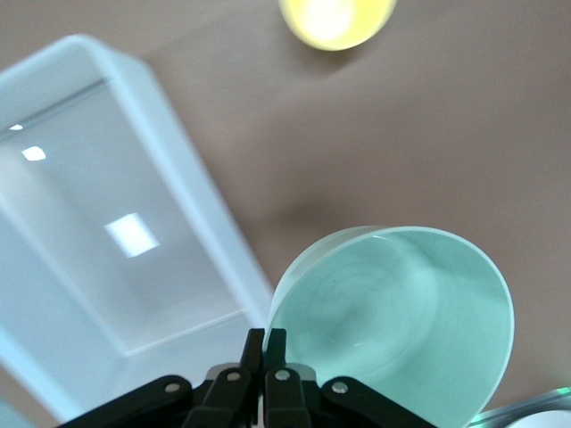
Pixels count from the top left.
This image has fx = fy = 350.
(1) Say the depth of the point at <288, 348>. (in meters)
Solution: Its depth is about 0.203 meters.
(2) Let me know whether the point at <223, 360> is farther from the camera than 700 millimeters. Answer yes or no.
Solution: no
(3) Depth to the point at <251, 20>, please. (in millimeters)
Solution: I'd estimate 309 millimeters.
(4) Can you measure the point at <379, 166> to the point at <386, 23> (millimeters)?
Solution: I get 133 millimeters.
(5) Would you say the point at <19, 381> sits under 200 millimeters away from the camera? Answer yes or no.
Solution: no
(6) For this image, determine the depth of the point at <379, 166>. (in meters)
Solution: Close to 0.365 meters.
